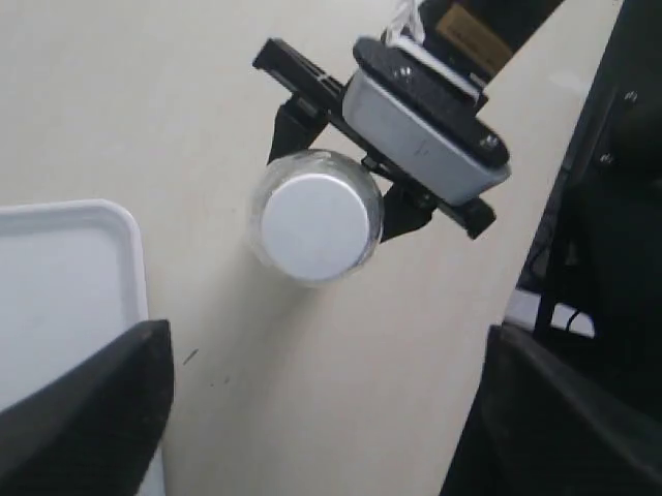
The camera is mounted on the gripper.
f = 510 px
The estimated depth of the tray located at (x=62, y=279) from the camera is 0.371 m.
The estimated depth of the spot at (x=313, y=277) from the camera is 0.190 m.
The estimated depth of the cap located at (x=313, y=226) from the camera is 0.189 m.
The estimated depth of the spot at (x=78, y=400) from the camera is 0.081 m.
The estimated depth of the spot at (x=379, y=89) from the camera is 0.207 m.
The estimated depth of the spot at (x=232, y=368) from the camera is 0.382 m.
